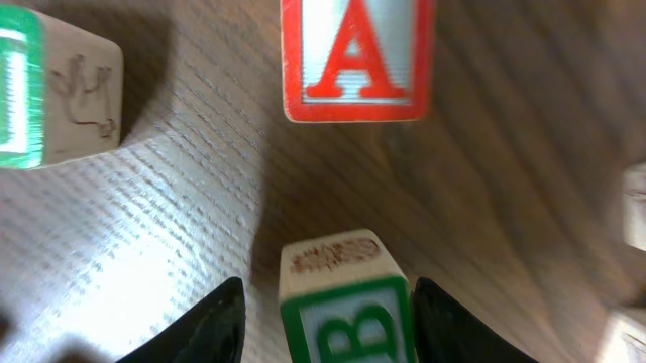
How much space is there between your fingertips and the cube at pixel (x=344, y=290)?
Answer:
2.3 cm
